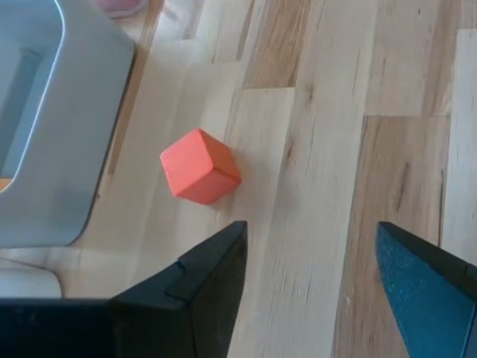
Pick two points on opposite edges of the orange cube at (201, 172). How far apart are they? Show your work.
Real size: about 4.1 cm
Endpoints: (181, 139), (218, 198)
Size in the image = sqrt((218 - 181)^2 + (198 - 139)^2) = 70 px
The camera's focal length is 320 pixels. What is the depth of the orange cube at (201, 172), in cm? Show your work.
Distance from the camera = focal length * real size / size in the image = 320 * 4.1 / 70 = 18.7 cm
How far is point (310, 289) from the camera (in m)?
0.17
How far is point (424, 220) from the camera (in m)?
0.15
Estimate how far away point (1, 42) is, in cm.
28.2
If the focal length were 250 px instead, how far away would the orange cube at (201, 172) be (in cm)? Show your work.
Distance from the camera = focal length * real size / size in the image = 250 * 4.1 / 70 = 14.6 cm
